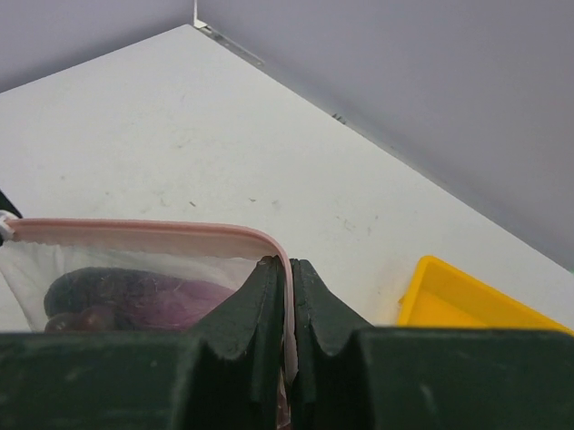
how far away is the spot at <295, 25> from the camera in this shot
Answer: The spot at <295, 25> sits about 774 millimetres away.
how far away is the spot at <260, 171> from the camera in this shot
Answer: The spot at <260, 171> sits about 671 millimetres away.
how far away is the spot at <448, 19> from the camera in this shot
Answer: The spot at <448, 19> sits about 590 millimetres away.
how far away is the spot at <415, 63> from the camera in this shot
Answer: The spot at <415, 63> sits about 663 millimetres away.
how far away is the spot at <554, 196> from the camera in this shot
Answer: The spot at <554, 196> sits about 639 millimetres away.
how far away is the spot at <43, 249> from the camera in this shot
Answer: The spot at <43, 249> sits about 209 millimetres away.
